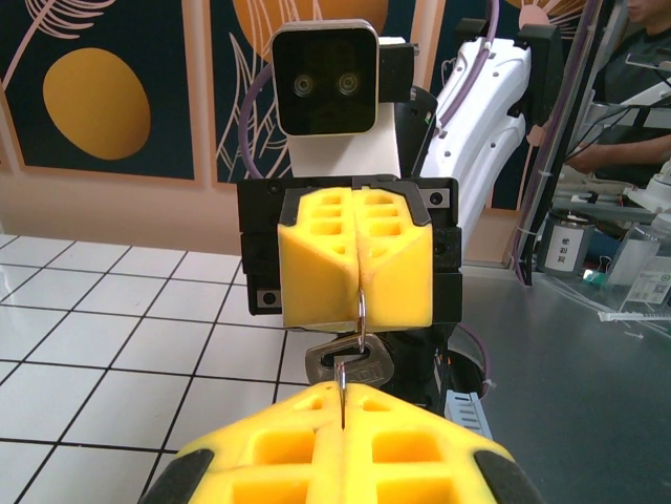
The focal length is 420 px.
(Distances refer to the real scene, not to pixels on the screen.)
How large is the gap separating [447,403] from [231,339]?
0.282 meters

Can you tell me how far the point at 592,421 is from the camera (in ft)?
1.566

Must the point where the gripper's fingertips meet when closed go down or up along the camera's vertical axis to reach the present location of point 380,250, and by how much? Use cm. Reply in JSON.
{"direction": "up", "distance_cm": 3.5}

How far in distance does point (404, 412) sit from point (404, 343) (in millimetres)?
392

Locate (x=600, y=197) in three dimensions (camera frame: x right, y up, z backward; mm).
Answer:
(755, 159, -1164)

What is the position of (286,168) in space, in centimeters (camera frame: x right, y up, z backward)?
(-8.3, 15.2, -73.5)

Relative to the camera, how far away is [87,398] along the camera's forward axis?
0.444 m

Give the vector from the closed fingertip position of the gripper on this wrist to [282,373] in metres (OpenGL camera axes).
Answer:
(-0.063, -0.110, -0.409)

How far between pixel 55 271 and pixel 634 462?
0.809 m

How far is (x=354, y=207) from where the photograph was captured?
0.476 ft

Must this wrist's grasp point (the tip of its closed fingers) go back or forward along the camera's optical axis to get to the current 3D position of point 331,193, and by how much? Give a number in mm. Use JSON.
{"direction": "forward", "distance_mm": 62}

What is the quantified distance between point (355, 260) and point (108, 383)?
1.511ft

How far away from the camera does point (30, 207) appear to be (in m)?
0.778

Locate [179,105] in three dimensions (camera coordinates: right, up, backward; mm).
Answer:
(-257, 249, -690)

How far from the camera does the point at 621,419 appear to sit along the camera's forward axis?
483mm

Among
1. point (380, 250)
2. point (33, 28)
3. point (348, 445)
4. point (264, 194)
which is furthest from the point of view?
point (33, 28)

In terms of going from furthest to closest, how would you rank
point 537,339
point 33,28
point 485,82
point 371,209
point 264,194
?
point 33,28, point 537,339, point 485,82, point 264,194, point 371,209

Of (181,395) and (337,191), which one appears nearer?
(337,191)

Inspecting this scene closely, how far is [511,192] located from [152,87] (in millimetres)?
641

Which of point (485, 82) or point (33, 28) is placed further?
point (33, 28)

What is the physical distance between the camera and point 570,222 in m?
0.724

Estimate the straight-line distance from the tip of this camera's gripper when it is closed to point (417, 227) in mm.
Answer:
61

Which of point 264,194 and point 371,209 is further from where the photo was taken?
point 264,194

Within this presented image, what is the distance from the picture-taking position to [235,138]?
28.07 inches

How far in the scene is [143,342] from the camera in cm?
52.6

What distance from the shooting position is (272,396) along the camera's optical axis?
471 millimetres
